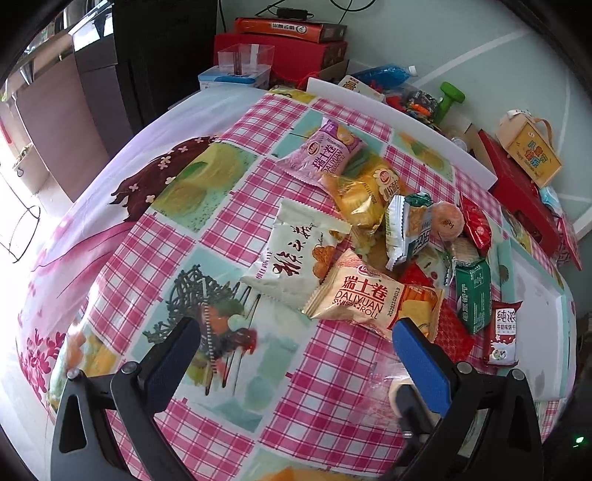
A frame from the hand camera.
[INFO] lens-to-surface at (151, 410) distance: 52mm
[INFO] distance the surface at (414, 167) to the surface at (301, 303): 249mm
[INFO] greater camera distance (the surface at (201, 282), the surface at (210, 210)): the surface at (210, 210)
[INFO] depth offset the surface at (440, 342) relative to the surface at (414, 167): -103mm
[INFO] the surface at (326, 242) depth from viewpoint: 185mm
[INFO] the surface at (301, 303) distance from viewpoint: 174mm
